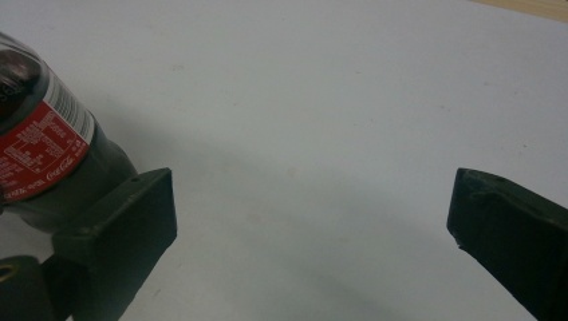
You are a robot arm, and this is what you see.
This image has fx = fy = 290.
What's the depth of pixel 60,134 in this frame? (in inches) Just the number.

4.9

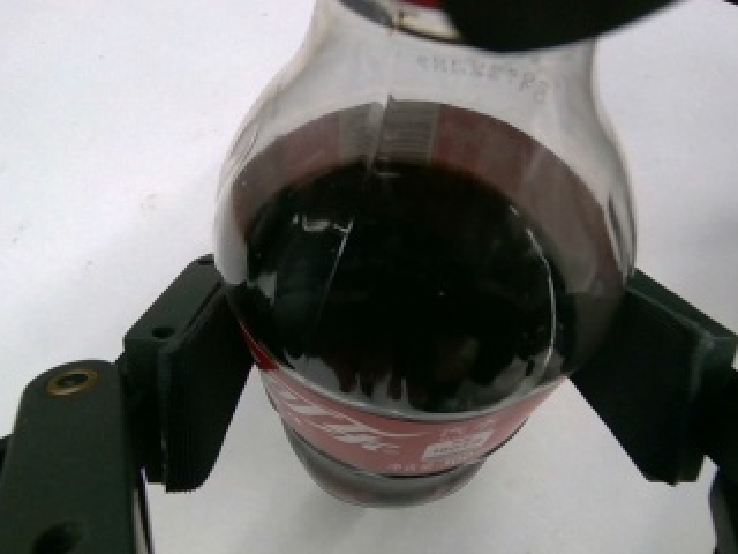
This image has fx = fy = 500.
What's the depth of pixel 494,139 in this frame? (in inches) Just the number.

2.7

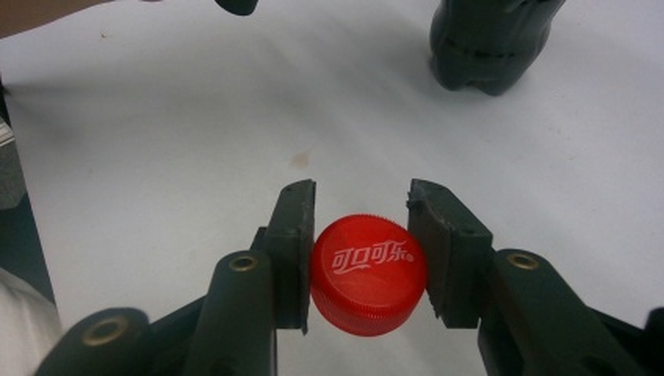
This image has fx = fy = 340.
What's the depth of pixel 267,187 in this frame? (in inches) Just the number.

7.4

